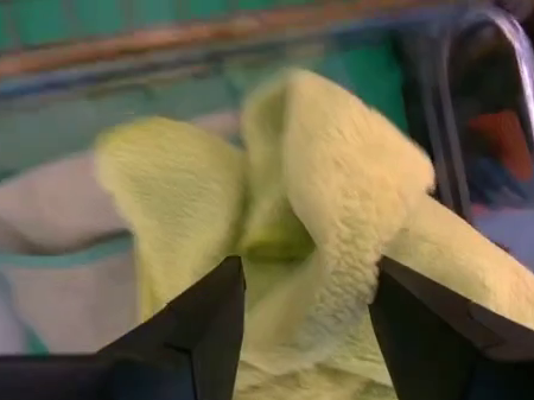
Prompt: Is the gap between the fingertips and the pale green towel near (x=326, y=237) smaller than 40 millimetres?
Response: Yes.

